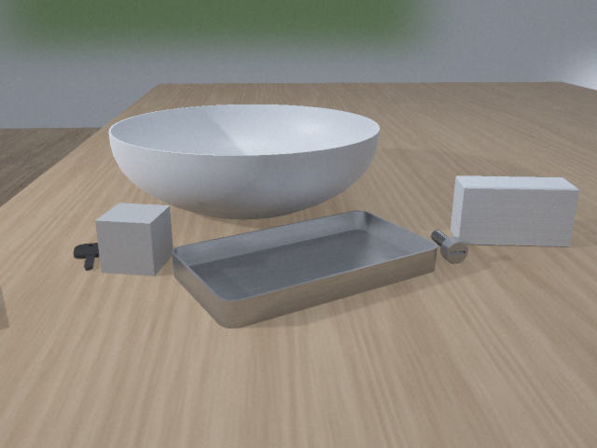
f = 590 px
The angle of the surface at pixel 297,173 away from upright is 9°.
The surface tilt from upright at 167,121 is 7°.
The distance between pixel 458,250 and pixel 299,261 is 12.1 centimeters.
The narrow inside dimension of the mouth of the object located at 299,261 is 9.7 centimeters.
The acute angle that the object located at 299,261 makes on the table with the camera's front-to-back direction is 59°.
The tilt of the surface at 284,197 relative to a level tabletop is 53°.
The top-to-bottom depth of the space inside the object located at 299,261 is 1.7 centimeters.
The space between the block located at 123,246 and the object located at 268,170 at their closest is 3.0 centimeters.
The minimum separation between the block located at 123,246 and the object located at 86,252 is 0.9 centimeters.
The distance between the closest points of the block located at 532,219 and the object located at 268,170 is 7.9 centimeters.
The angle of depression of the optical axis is 20°.
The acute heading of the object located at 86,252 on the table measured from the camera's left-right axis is 75°.
